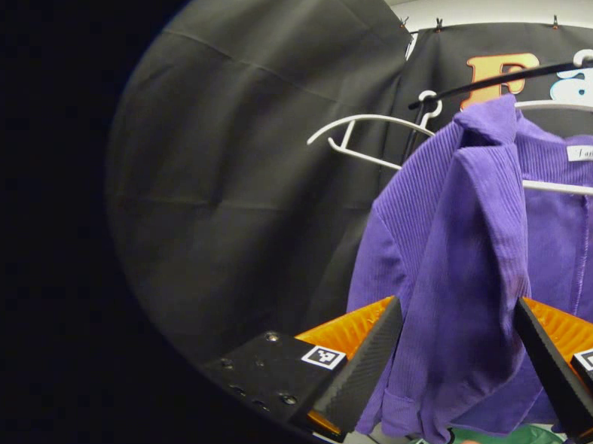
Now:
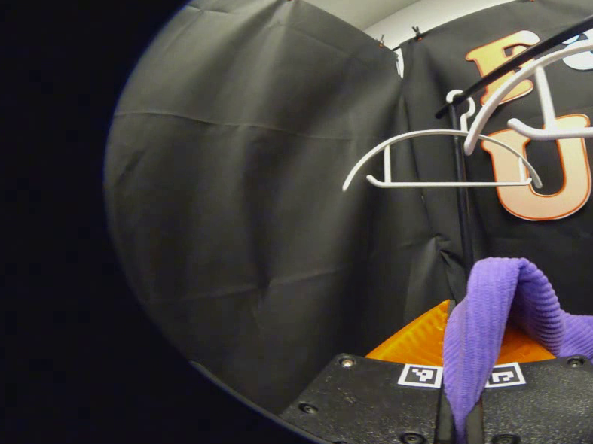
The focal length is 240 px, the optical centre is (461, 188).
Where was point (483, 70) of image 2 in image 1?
[475, 77]
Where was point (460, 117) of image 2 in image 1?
[424, 114]
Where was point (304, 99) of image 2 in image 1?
[312, 56]
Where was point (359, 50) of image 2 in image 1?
[379, 26]
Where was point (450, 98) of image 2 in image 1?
[422, 97]
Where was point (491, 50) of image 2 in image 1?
[492, 62]
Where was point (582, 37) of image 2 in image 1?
[580, 75]
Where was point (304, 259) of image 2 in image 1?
[257, 192]
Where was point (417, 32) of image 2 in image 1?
[438, 24]
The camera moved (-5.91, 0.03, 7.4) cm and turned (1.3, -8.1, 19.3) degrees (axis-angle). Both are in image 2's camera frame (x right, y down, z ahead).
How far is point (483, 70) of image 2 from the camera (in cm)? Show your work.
Match in image 1: (475, 77)
Lens distortion: too large to triangulate
Estimated depth ≈ 71.7 cm
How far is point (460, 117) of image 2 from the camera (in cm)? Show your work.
Match in image 1: (424, 114)
Lens distortion: too large to triangulate
Estimated depth ≈ 40.1 cm
